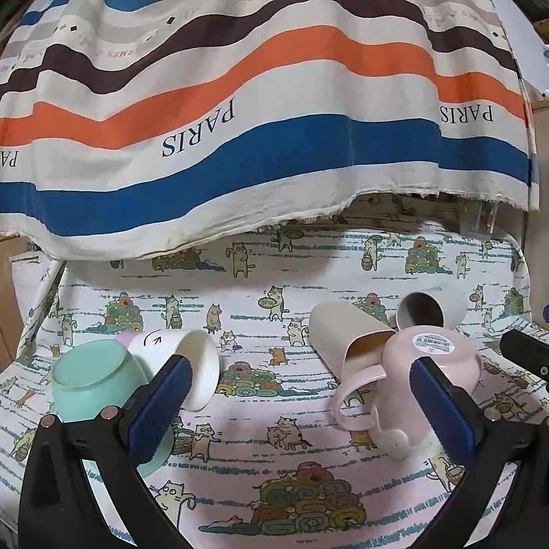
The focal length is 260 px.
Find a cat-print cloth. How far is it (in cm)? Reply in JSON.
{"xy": [261, 466], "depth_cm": 16.1}
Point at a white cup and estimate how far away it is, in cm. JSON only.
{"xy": [442, 305], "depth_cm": 30.5}
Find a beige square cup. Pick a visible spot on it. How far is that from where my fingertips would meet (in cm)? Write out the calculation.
Where the fingertips would meet: pixel (298, 349), depth ≈ 13.1 cm
Beige square cup: pixel (350, 340), depth ≈ 23.9 cm
Forward = object depth - fingertip depth = 23.9 - 13.1 = 10.8 cm
Right of the fingertips ≈ 4.9 cm
Down from the fingertips ≈ 2.0 cm
Distance = √(forward² + right² + down²) = √(10.8² + 4.9² + 2.0²) = 12.0 cm
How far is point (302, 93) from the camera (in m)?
0.224
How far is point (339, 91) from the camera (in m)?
0.236
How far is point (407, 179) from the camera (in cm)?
31.0
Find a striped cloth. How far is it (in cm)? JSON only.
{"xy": [137, 128], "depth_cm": 26.6}
